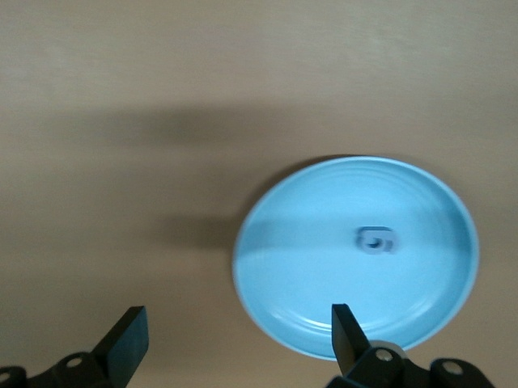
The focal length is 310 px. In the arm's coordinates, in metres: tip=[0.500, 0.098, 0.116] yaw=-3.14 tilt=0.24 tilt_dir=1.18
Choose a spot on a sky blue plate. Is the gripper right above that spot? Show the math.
Sky blue plate: at (307, 266)
Going straight down, the gripper lands at: (257, 227)
Gap right in the image ≈ 0.044 m
Gap up in the image ≈ -0.044 m
Image right, in the arm's axes = (cos(yaw), sin(yaw)) = (cos(-3.14), sin(-3.14)) = (-1.000, -0.002)
Image up, in the arm's axes = (-sin(yaw), cos(yaw)) = (0.002, -1.000)
Move = gap right * image right + gap up * image up = 0.044 * (-1.000, -0.002) + (-0.044) * (0.002, -1.000) = (-0.044, 0.044) m
New position = tip + move = (0.500, 0.098) + (-0.044, 0.044) = (0.456, 0.142) m
Length of the move = sqrt((-0.044)^2 + 0.044^2) = 0.062 m
Lined up (within 0.02 m)? 0.062 >= 0.02, so no
